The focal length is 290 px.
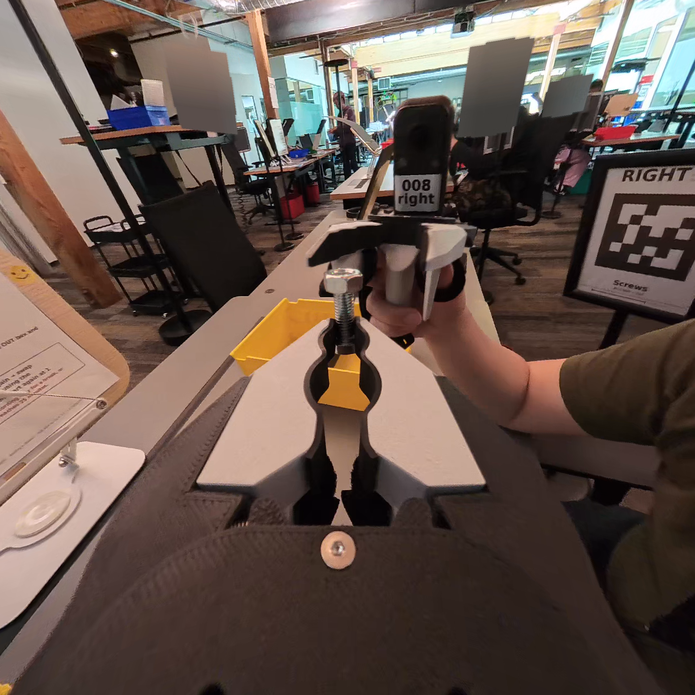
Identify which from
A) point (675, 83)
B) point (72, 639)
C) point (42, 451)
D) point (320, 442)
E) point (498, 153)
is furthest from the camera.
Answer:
point (675, 83)

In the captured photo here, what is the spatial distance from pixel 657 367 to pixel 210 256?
45.64 inches

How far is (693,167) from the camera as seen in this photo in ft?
1.594

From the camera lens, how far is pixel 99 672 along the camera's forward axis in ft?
0.127

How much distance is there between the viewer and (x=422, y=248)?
0.144 m

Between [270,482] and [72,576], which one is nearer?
[270,482]

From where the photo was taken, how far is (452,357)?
37.1cm

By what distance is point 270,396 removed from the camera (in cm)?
8.8

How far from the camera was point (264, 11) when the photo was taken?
483.2 cm

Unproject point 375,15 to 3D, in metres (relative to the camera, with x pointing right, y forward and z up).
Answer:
(0.432, 4.494, 5.119)

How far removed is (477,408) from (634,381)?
34.7 centimetres

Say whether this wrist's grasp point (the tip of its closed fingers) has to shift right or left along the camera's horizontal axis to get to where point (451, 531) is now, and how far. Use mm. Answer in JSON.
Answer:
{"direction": "right", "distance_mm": 21}

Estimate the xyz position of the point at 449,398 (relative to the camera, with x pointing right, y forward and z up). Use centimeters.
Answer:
(3.0, 8.7, -1.5)

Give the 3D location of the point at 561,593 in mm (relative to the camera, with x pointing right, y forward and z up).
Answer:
(35, 48, -41)

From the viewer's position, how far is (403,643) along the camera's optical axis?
0.041 meters

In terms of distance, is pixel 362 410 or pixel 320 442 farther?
pixel 362 410

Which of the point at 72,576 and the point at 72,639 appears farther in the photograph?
the point at 72,576

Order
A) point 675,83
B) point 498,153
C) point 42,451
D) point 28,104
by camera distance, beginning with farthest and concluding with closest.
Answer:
point 675,83
point 28,104
point 498,153
point 42,451

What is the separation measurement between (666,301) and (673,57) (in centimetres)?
653.1

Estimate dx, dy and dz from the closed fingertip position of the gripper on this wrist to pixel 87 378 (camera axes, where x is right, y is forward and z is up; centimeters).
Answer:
(-34.5, 23.4, -5.5)

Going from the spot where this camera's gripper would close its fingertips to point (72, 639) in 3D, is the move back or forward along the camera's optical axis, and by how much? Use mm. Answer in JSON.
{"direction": "back", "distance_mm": 109}

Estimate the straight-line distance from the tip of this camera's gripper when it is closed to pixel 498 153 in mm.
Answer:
1979

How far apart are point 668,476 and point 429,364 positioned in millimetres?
351

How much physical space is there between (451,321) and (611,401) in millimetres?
197

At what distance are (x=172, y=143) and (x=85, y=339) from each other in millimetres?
2278

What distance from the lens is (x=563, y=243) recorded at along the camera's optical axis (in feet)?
9.099

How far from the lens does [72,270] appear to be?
2428mm
